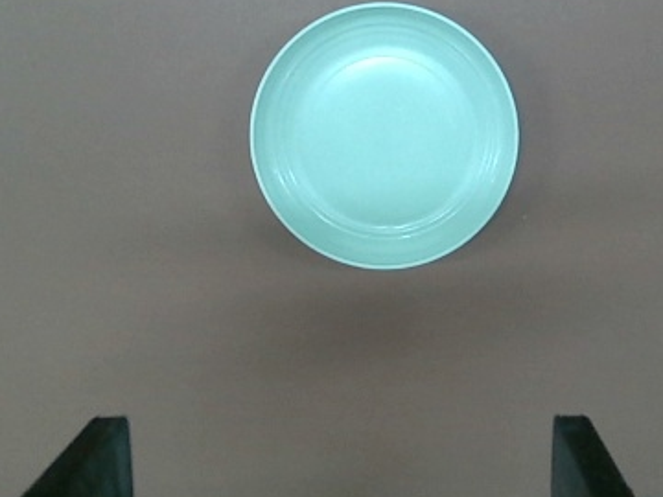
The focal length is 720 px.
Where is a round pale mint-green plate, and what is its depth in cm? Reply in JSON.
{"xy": [385, 116], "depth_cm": 54.1}
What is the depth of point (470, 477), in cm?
59.1
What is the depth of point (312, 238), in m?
0.54
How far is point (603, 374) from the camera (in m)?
0.58
